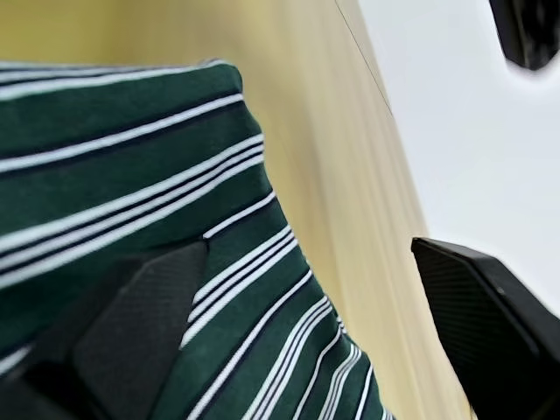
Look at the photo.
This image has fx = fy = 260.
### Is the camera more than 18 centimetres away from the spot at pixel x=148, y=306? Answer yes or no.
No

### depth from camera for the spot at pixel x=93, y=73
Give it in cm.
9.7 centimetres

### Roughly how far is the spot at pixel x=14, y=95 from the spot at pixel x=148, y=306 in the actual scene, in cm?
7.8 centimetres

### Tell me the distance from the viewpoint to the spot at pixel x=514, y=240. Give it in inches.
21.3 inches

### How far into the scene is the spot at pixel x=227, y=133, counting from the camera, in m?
0.136 metres

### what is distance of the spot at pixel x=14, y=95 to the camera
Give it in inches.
3.1 inches

